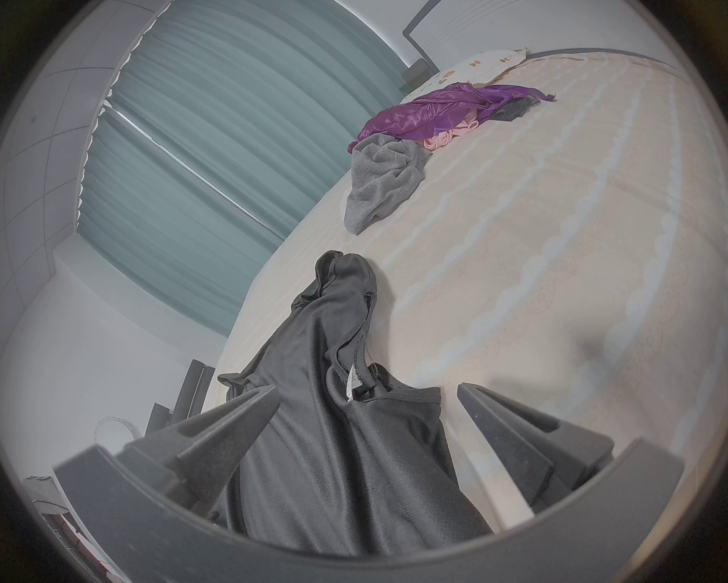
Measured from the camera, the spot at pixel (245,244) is one hundred fifty-four centimetres away.
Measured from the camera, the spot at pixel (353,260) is twenty-eight centimetres away.
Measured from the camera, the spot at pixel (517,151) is eighteen centimetres away.
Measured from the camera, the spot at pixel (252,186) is one hundred twenty-eight centimetres away.
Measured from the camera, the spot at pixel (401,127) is thirty-three centimetres away.
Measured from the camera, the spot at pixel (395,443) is ten centimetres away.
